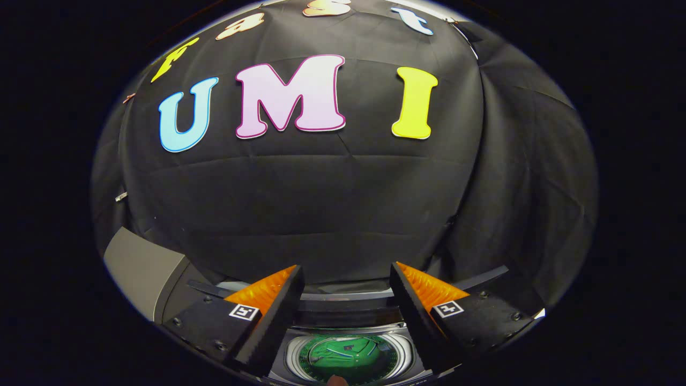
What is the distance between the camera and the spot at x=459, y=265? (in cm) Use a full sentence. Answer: Looking through the camera, the spot at x=459, y=265 is about 64.8 cm away.
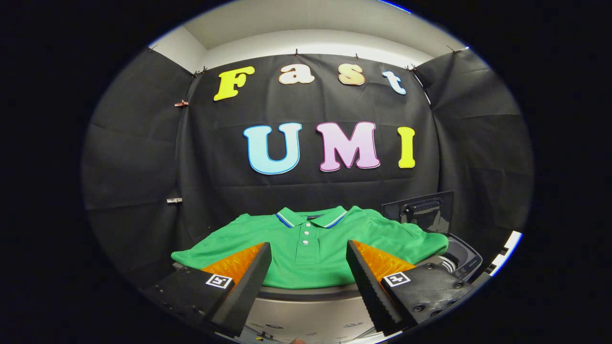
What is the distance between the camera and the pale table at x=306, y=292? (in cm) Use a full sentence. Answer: Looking through the camera, the pale table at x=306, y=292 is about 12.4 cm away.
